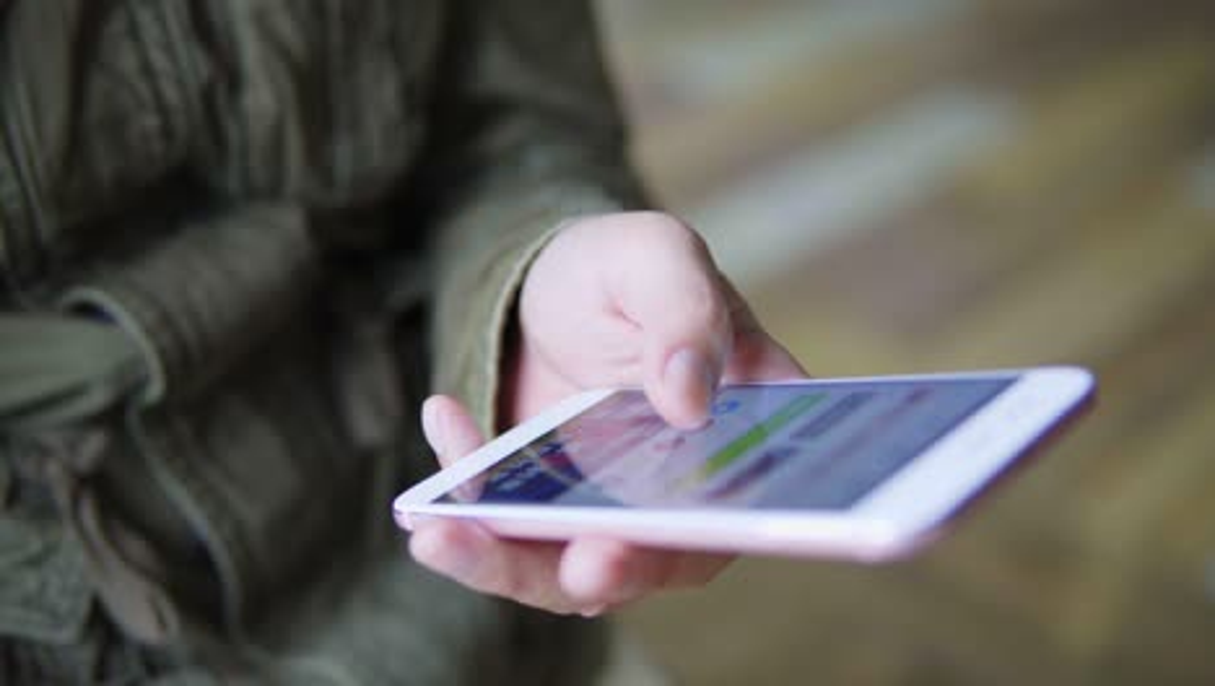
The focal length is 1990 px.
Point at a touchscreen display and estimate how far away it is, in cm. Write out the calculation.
Location: (736, 448)
Opposite edges: (445, 500), (1011, 380)
Apparent size = sqrt((1011 - 445)**2 + (500 - 380)**2) = 579 px
Real size ~ 13.0 cm
Depth = focal length * real size / apparent size = 1990 * 13.0 / 579 = 44.7 cm
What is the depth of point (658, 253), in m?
0.47
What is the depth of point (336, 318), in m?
0.59
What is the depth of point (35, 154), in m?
0.49
